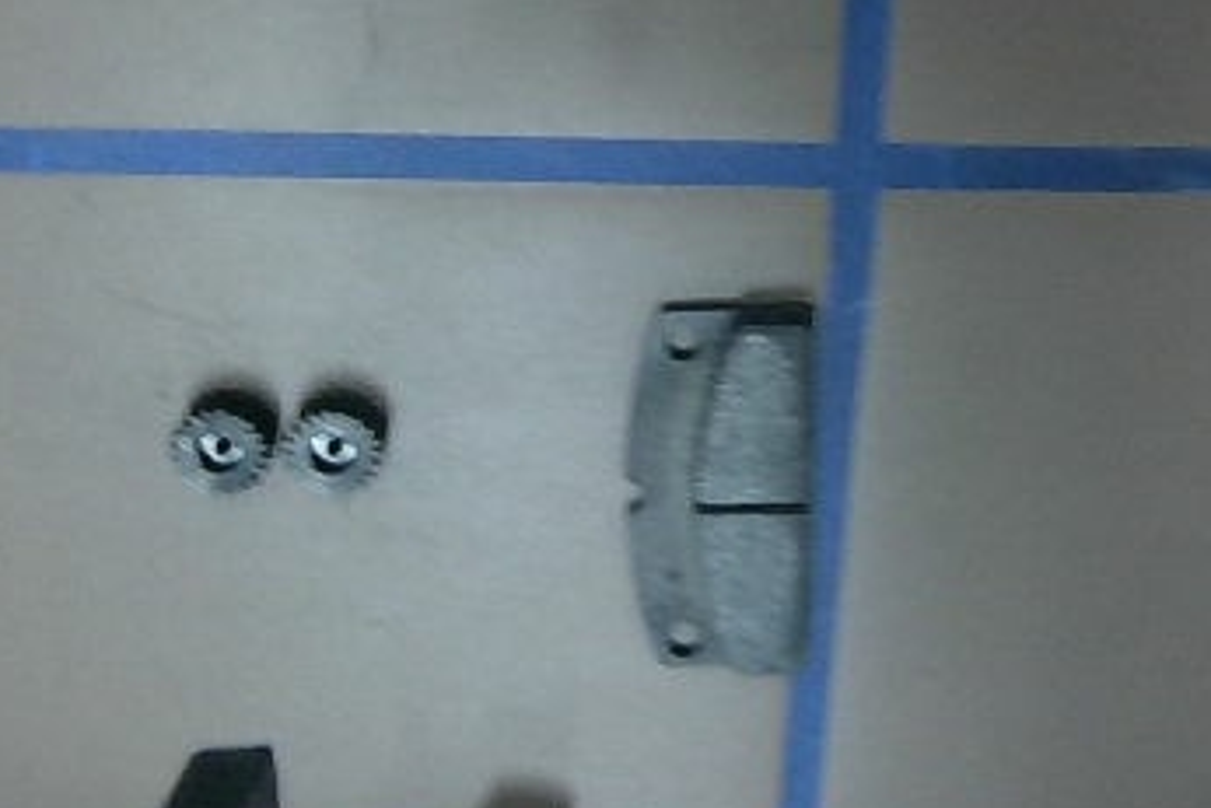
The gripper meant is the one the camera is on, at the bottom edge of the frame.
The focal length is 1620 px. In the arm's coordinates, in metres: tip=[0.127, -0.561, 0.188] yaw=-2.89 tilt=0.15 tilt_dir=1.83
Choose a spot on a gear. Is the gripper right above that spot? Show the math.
Gear: pixel (222, 449)
Spot straight below the gripper: (701, 228)
Error right in the image ≈ -0.105 m
Error up in the image ≈ -0.048 m
Image right, in the arm's axes = (cos(yaw), sin(yaw)) = (cos(-2.89), sin(-2.89)) = (-0.969, -0.249)
Image up, in the arm's axes = (-sin(yaw), cos(yaw)) = (0.249, -0.969)
Move = error right × image right + error up × image up = -0.105 × (-0.969, -0.249) + (-0.048) × (0.249, -0.969) = (0.090, 0.073) m
Target = tip + move = (0.127, -0.561) + (0.090, 0.073) = (0.217, -0.488) m
Distance to move = √(0.090² + 0.073²) = 0.116 m
Lined up (within 0.02 m)? 0.116 ≥ 0.02, so no
